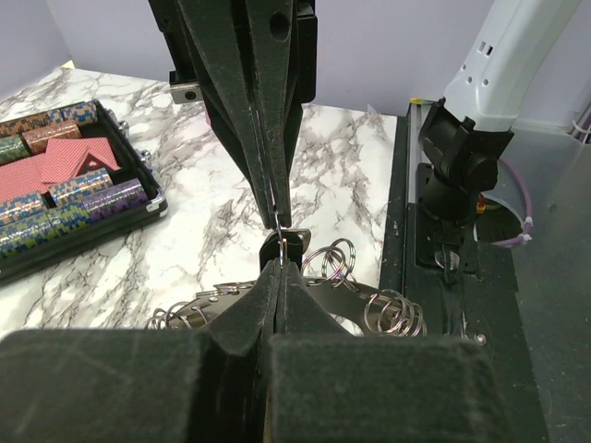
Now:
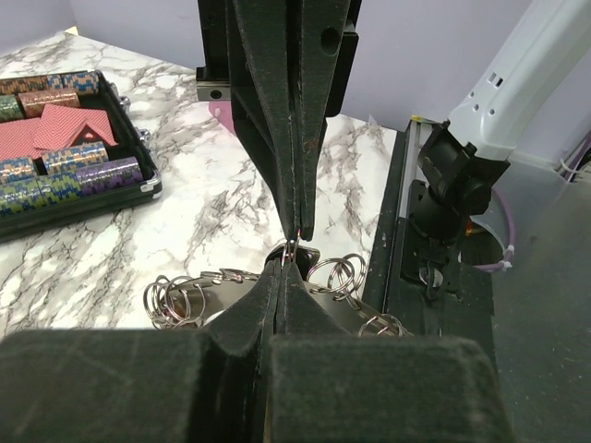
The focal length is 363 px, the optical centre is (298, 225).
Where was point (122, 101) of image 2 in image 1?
[121, 126]
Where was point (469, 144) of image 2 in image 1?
[467, 118]
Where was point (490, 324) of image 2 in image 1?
[515, 301]
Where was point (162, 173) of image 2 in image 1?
[167, 190]
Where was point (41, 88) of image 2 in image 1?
[42, 124]
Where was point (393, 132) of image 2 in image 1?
[394, 118]
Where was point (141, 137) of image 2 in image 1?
[142, 158]
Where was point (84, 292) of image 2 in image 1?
[103, 316]
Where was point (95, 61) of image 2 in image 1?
[92, 91]
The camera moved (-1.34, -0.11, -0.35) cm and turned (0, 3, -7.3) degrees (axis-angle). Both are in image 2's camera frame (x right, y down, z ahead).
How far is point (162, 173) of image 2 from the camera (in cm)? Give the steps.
Same point in image 1: (167, 190)
Lens distortion: small
With the camera's turn undone = (167, 190) rotated by (0, -3, 7.3) degrees = (151, 171)
Parallax in x = 151 − 162 = -11 px
Pixels from centre = 151 − 298 = -147 px
Depth = (focal length × move right − pixels from centre × move ahead) / parallax = (363 × (-1.34) − (-147) × (-0.35)) / (-11) = (-486.42 − 51.45) / (-11) = -537.87 / (-11) = 48.9 cm
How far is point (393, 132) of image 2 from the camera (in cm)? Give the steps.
Same point in image 1: (394, 118)
Lens distortion: small
With the camera's turn undone = (394, 118) rotated by (0, -3, 7.3) degrees = (387, 131)
Parallax in x = 387 − 393 = -6 px, too small to triangulate
Estimated depth ≈ 67.0 cm
